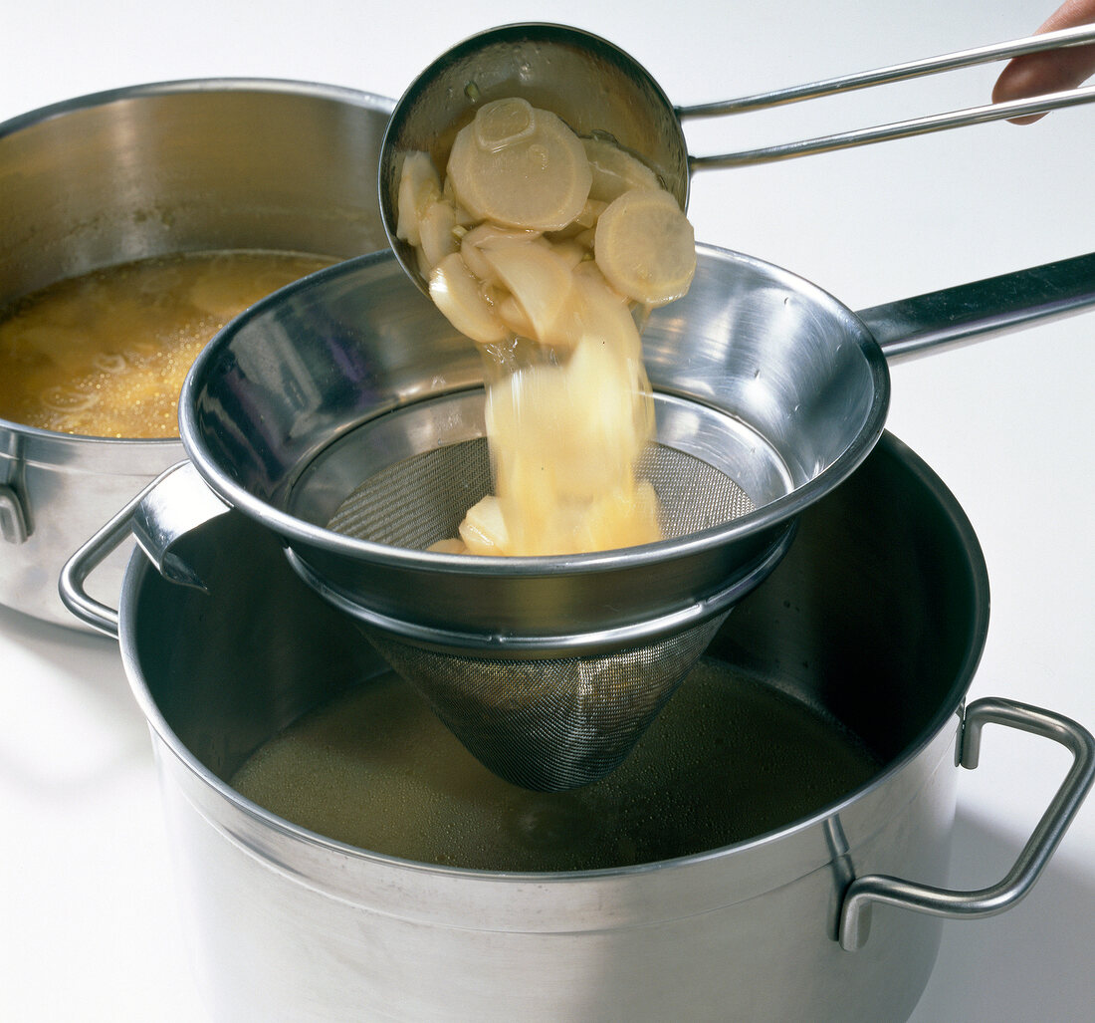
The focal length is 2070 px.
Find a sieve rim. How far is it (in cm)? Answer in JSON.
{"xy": [550, 561], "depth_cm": 53.1}
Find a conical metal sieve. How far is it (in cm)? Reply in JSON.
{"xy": [514, 679], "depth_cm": 61.7}
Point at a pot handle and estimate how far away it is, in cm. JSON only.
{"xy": [150, 534], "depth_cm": 59.9}
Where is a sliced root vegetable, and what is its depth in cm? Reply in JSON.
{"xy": [519, 167], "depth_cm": 61.2}
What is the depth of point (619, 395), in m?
0.62
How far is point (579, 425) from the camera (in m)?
0.62
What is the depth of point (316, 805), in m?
0.70
